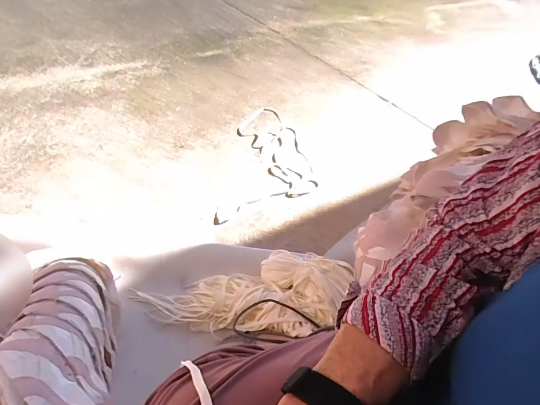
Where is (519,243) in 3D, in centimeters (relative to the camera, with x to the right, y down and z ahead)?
(16.6, 2.7, 22.8)

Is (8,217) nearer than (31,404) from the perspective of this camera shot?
No

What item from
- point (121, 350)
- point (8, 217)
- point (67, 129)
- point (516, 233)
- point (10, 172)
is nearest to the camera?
point (516, 233)

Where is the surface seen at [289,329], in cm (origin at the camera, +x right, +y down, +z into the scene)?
(3.8, 24.7, 66.6)

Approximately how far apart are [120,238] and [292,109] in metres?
0.91

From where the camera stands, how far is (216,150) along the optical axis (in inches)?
47.38

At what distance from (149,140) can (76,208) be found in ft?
1.22

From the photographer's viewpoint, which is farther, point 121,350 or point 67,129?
point 67,129

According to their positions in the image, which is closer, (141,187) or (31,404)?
(31,404)

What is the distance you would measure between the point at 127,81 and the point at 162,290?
1.23m

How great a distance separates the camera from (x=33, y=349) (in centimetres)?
51.8

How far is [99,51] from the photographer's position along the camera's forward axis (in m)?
1.86

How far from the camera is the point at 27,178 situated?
108.3 centimetres

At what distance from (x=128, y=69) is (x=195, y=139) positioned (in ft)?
2.60

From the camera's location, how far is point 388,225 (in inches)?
29.28

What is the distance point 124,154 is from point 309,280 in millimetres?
816

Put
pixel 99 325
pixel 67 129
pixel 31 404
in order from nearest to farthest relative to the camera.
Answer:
pixel 31 404 < pixel 99 325 < pixel 67 129

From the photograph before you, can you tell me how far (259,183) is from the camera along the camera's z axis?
3.528 ft

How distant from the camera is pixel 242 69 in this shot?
1786 millimetres

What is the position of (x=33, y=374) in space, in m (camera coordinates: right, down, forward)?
(-0.339, 0.246, 0.491)

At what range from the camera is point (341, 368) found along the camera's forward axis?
0.737 feet

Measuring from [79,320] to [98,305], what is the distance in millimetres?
49

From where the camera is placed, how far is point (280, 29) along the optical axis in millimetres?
2384
